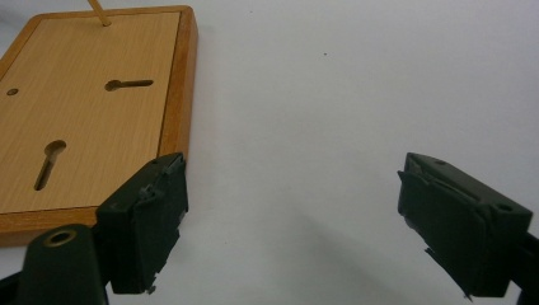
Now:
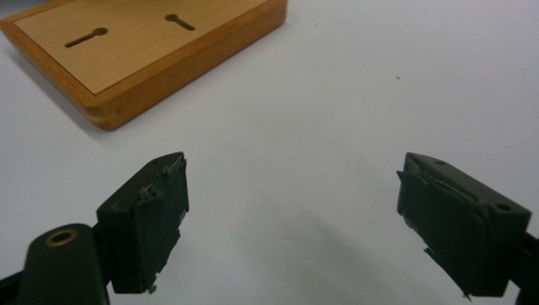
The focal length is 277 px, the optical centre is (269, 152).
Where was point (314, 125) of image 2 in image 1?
[244, 105]
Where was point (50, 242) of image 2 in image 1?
on the gripper
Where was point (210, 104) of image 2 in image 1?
hidden
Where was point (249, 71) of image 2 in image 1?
hidden
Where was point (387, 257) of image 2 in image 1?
[302, 214]
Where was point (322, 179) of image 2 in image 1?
[248, 153]
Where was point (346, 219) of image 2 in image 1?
[268, 185]
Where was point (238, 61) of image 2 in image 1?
hidden
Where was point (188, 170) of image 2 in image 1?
hidden
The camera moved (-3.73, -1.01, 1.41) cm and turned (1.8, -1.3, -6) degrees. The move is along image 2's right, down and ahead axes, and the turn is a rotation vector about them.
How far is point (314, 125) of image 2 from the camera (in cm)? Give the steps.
Same point in image 1: (244, 105)
Lens distortion: small
Corrected for the turn = (244, 105) rotated by (-1.8, 1.3, 6) degrees = (255, 112)
Shift in x = 255 − 314 = -59 px
Pixels from centre = 255 − 269 = -14 px
Depth = (focal length × move right − pixels from centre × move ahead) ÷ shift = (277 × (-3.73) − (-14) × 1.41) ÷ (-59) = (-1033.21 − (-19.74)) ÷ (-59) = -1013.47 ÷ (-59) = 17.2 cm
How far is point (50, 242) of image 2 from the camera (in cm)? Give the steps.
Same point in image 1: it moves with the camera, so can't triangulate
Depth by eye ≈ 5.9 cm
